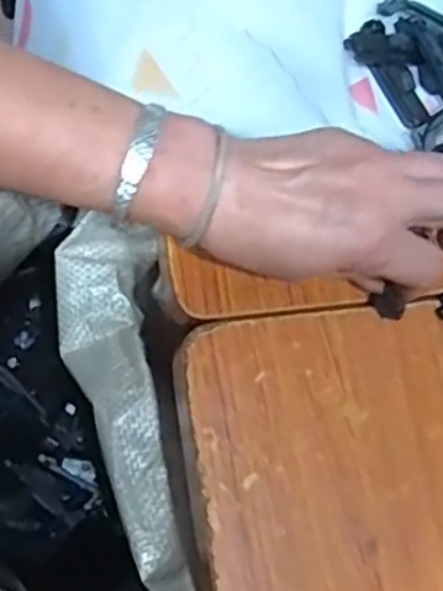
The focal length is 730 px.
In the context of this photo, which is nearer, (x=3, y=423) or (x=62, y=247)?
(x=62, y=247)

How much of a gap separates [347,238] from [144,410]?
19.5 centimetres

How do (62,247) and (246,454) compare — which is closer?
(246,454)

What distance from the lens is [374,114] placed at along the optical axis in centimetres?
44.9

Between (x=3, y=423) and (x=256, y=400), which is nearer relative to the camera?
(x=256, y=400)

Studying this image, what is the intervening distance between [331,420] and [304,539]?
61 mm

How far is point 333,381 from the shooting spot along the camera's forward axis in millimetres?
405

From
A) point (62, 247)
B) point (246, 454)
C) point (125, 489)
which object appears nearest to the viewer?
point (246, 454)

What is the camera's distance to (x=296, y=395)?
15.70 inches

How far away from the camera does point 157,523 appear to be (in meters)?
0.45

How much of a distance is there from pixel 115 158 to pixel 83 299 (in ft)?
0.61

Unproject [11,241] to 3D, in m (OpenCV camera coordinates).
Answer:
(-0.138, -0.036, 0.471)

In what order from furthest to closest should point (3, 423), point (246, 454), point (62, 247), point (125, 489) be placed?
point (3, 423)
point (62, 247)
point (125, 489)
point (246, 454)

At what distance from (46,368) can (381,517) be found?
33.7 centimetres

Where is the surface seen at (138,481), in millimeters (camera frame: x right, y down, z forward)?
(-52, 113, 455)

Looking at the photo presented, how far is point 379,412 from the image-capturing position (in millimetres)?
406

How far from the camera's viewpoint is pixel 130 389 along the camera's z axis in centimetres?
47.0

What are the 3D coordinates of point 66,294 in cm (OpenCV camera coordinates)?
(-10.8, -0.1, 49.9)

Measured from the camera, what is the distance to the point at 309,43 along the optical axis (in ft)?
1.40

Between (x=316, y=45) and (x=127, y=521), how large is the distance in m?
0.30

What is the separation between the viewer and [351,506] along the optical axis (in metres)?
0.39

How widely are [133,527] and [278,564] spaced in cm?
10.3

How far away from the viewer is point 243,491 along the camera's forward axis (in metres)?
0.38
